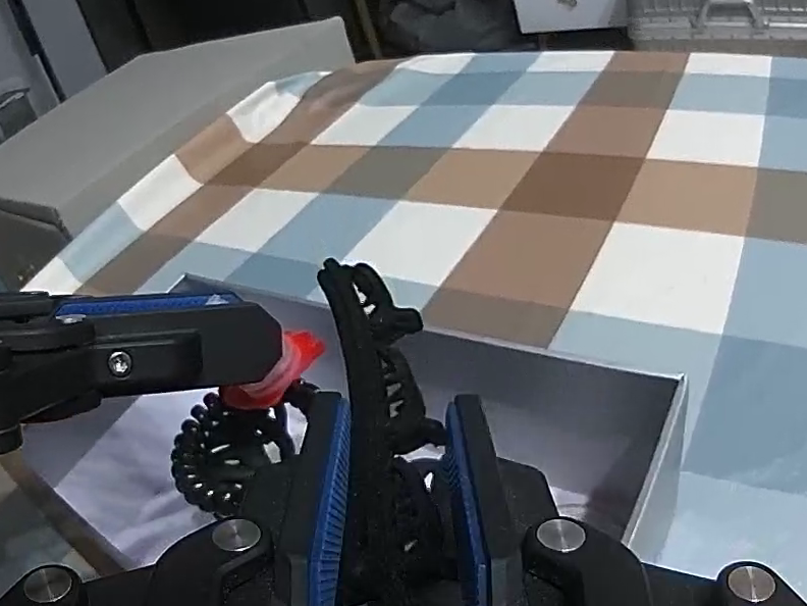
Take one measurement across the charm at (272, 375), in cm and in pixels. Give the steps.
Real span ≈ 2.9 cm
Edges: (237, 409), (315, 335)
Span in the image = √((315 - 237)² + (409 - 335)²) = 108 px
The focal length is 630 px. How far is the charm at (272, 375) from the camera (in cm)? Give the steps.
Distance = focal length × real span / span in the image = 630 × 2.9 / 108 = 16.9 cm
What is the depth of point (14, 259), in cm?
58.0
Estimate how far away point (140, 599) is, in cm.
6.9
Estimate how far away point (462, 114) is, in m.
0.440
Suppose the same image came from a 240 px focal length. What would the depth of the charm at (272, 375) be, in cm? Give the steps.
Distance = focal length × real span / span in the image = 240 × 2.9 / 108 = 6.4 cm
